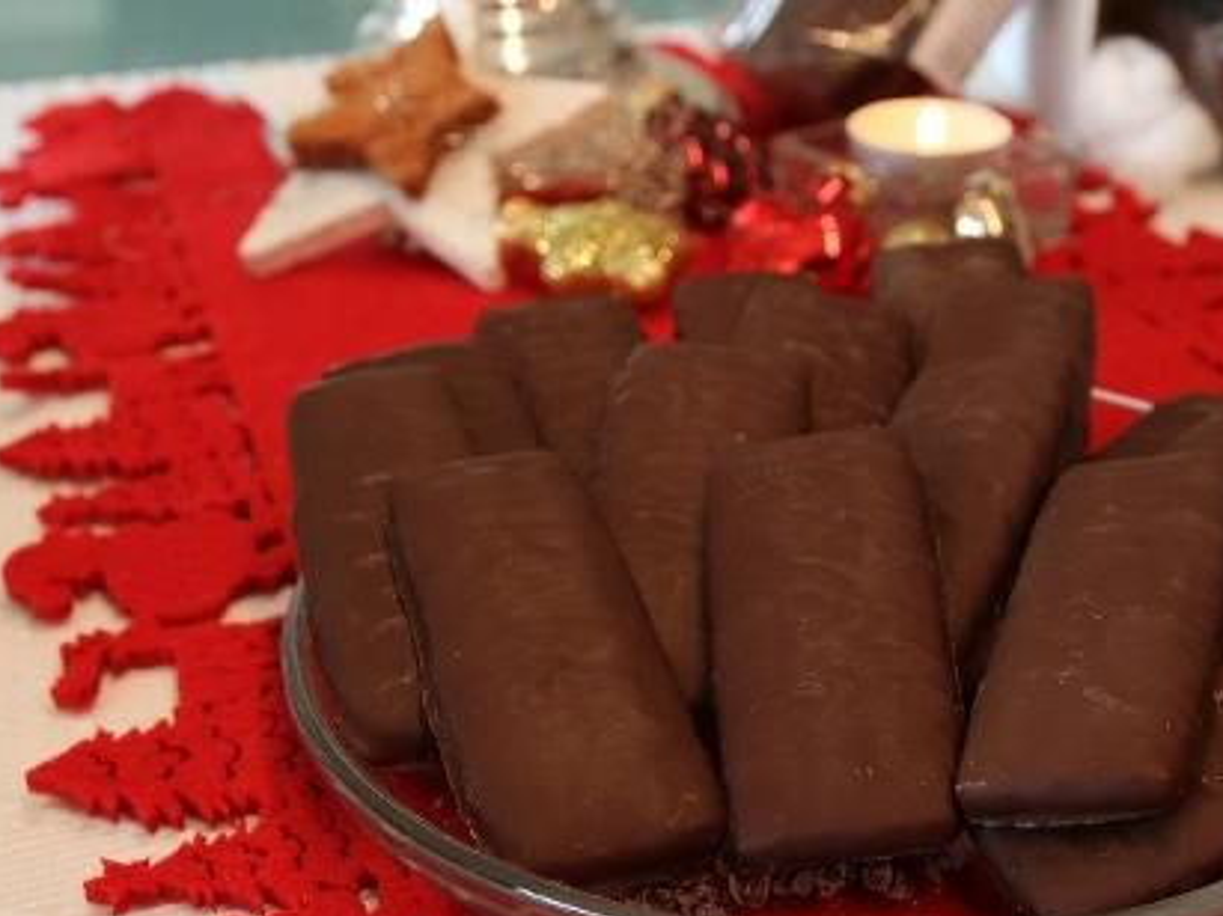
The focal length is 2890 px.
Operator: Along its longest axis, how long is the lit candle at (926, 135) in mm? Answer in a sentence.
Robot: My estimate is 38 millimetres.
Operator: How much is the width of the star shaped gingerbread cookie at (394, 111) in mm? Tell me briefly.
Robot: roughly 44 millimetres
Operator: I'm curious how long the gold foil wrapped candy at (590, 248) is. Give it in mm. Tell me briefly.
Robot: 41 millimetres or so.
